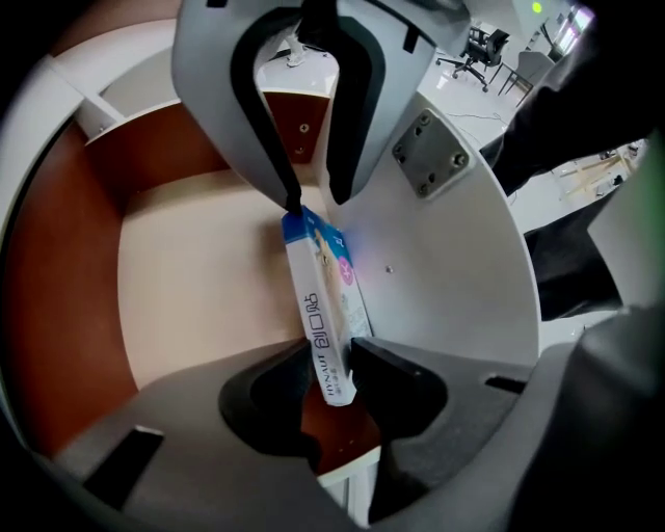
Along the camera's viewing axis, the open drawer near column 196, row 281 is 0.118 meters out.
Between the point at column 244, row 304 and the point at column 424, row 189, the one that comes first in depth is the point at column 424, row 189.
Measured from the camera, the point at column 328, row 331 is 0.089 meters away.
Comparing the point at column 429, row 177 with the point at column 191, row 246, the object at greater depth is the point at column 191, row 246.
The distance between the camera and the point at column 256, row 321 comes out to 0.126 meters.
